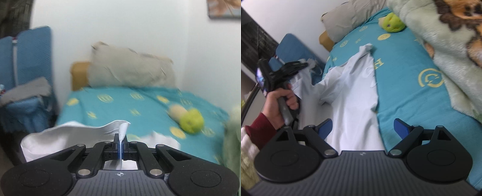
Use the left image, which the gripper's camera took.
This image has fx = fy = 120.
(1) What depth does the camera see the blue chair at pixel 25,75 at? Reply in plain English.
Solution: The camera's distance to the blue chair at pixel 25,75 comes out to 31.3 inches.
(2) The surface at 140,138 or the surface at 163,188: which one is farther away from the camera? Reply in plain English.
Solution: Of the pair the surface at 140,138 and the surface at 163,188, the one farther out is the surface at 140,138.
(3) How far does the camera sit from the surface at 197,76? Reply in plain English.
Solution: Judging by eye, the surface at 197,76 is 39.5 inches from the camera.
